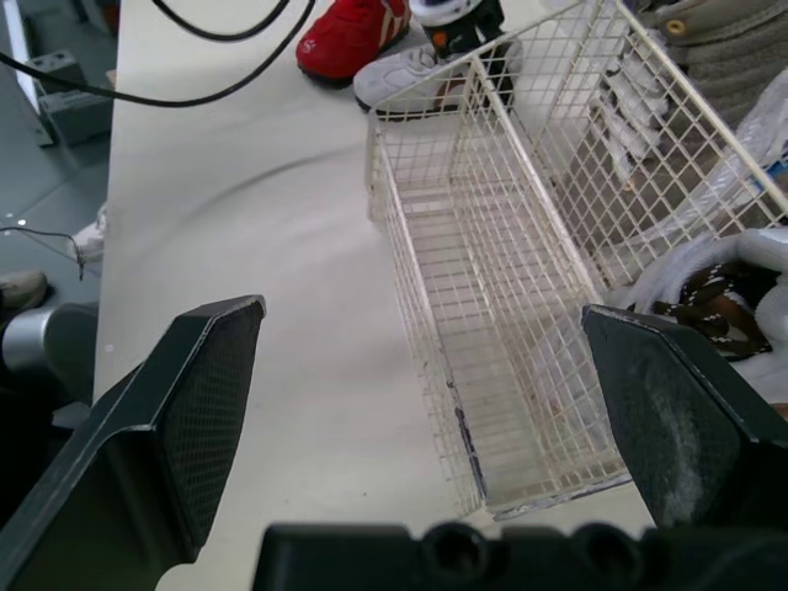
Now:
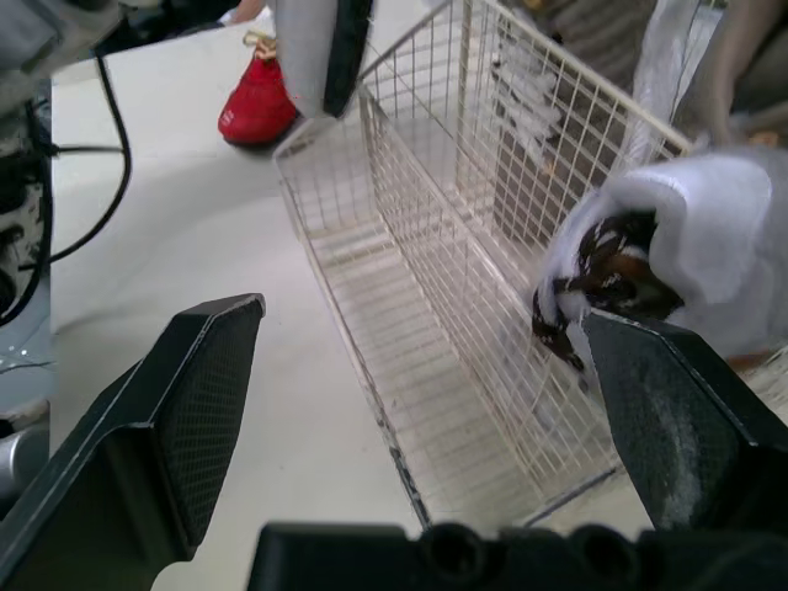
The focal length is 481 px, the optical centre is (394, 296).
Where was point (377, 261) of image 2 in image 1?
[436, 227]
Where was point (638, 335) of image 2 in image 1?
on the gripper
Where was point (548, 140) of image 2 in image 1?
[643, 162]
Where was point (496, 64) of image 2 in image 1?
[611, 73]
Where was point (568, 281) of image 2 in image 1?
[670, 306]
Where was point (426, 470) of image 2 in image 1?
[454, 428]
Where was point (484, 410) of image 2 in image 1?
[514, 386]
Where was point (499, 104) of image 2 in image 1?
[600, 111]
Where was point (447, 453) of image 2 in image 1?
[475, 417]
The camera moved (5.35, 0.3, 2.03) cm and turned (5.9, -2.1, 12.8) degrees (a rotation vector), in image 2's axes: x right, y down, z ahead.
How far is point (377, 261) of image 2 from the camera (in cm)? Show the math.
Match in image 1: (436, 227)
Lens distortion: small
Without the rotation = (436, 227) rotated by (-5.9, 2.1, -12.8) degrees = (442, 267)
Shift in x = 442 - 377 = 65 px
Pixels from centre = 442 - 394 = 48 px
Depth = (focal length * move right - pixels from centre * move ahead) / shift = (481 * 5.35 - 48 * 2.03) / 65 = (2573.35 - 97.44) / 65 = 2475.91 / 65 = 38.1 cm
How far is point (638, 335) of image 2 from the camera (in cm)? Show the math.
Match in image 1: it moves with the camera, so can't triangulate
Estimated depth ≈ 8.2 cm
